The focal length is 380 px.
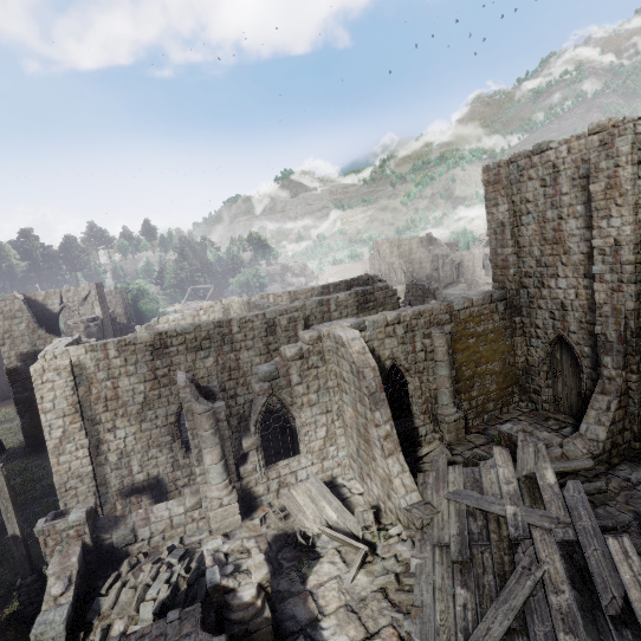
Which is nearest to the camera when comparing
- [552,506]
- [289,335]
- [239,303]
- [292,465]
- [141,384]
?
[552,506]

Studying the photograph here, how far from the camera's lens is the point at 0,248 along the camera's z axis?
77.1m

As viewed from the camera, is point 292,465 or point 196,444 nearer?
point 196,444

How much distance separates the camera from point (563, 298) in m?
16.1

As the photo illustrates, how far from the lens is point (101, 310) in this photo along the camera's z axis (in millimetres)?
28292

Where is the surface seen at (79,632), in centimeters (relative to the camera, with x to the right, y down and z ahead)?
(-640, 828, 1025)

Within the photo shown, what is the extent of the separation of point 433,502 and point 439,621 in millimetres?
3140

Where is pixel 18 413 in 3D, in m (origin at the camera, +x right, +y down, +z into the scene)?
(-20.32, 6.23, 25.53)

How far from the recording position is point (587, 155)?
14001 mm

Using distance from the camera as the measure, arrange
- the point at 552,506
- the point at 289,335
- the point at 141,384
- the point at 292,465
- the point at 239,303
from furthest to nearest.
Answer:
the point at 239,303 → the point at 289,335 → the point at 141,384 → the point at 292,465 → the point at 552,506

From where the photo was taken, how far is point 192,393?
12.8 m

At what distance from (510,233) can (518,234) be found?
0.36m

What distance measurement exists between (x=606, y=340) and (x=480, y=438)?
6291 millimetres

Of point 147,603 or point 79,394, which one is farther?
point 79,394

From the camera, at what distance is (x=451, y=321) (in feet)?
55.7

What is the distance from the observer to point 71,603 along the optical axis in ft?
33.8

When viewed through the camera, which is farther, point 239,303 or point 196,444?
point 239,303

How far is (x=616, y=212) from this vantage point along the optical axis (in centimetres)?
1316

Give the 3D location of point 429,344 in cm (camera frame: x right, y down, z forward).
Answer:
(469, 104, 1630)

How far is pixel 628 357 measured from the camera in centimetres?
1389

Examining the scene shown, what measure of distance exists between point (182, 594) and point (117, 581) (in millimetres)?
2717

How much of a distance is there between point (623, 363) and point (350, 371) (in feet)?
32.8

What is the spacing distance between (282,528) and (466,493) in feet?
20.1
